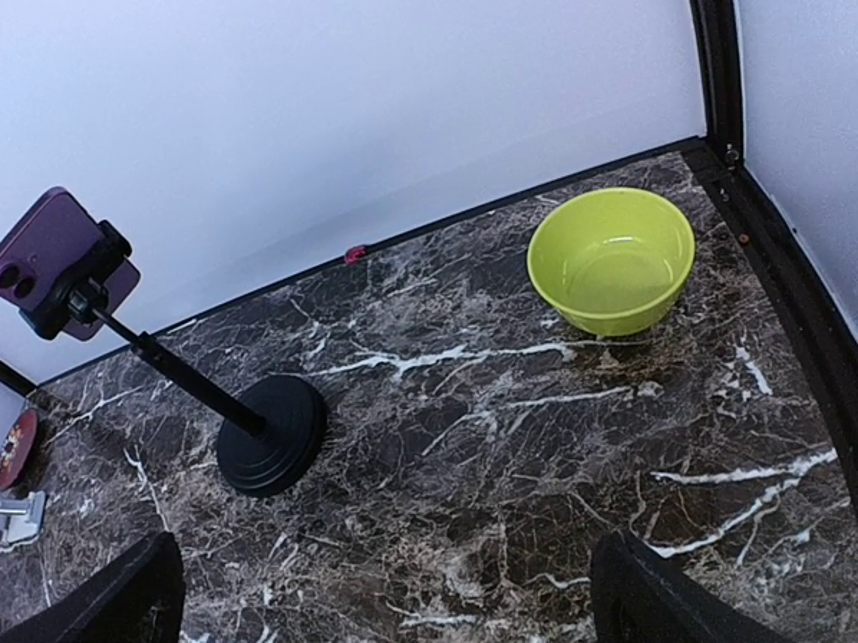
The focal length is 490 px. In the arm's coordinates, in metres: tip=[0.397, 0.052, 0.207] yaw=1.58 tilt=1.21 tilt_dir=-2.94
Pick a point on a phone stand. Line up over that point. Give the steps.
Phone stand: at (270, 434)
Spot straight below the gripper: (550, 620)
Offset right in the picture ≈ -0.201 m
Offset up in the picture ≈ 0.162 m
Picture right, in the arm's axes = (cos(yaw), sin(yaw)) = (cos(1.58), sin(1.58)) = (-0.009, 1.000)
Picture up, in the arm's axes = (-sin(yaw), cos(yaw)) = (-1.000, -0.009)
Move = offset right * picture right + offset up * picture up = -0.201 * (-0.009, 1.000) + 0.162 * (-1.000, -0.009) = (-0.160, -0.202) m
Goal = tip + move = (0.397, 0.052) + (-0.160, -0.202) = (0.237, -0.150) m
Distance to move = sqrt((-0.160)^2 + (-0.202)^2) = 0.258 m
Lined up to begin with (within 0.02 m)? 0.258 >= 0.02, so no
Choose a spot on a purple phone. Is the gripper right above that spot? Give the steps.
Purple phone: at (48, 251)
Spot straight below the gripper: (550, 620)
Offset right in the picture ≈ -0.194 m
Offset up in the picture ≈ 0.160 m
Picture right, in the arm's axes = (cos(yaw), sin(yaw)) = (cos(1.58), sin(1.58)) = (-0.009, 1.000)
Picture up, in the arm's axes = (-sin(yaw), cos(yaw)) = (-1.000, -0.009)
Move = offset right * picture right + offset up * picture up = -0.194 * (-0.009, 1.000) + 0.160 * (-1.000, -0.009) = (-0.158, -0.195) m
Goal = tip + move = (0.397, 0.052) + (-0.158, -0.195) = (0.239, -0.143) m
Distance to move = sqrt((-0.158)^2 + (-0.195)^2) = 0.251 m
Lined up (within 0.02 m)? 0.251 >= 0.02, so no
